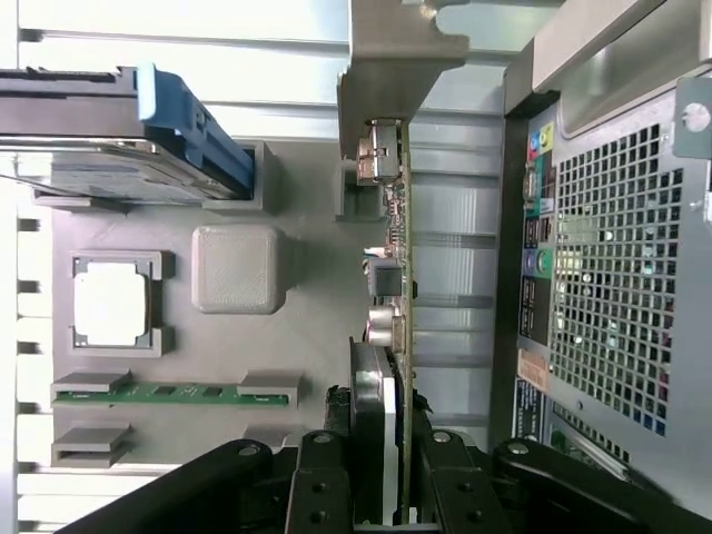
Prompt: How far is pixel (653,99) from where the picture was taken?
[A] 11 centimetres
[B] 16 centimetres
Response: B

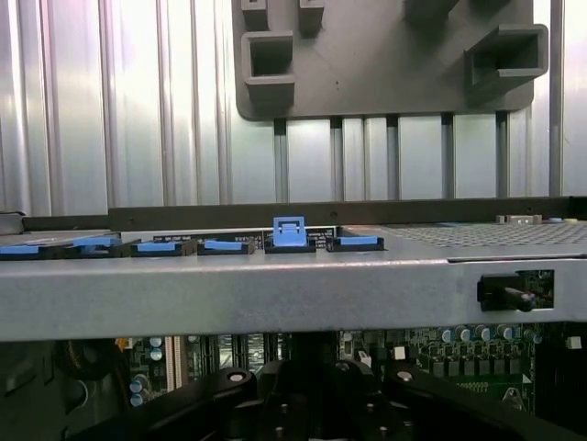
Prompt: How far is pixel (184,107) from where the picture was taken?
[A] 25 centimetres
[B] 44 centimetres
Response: A

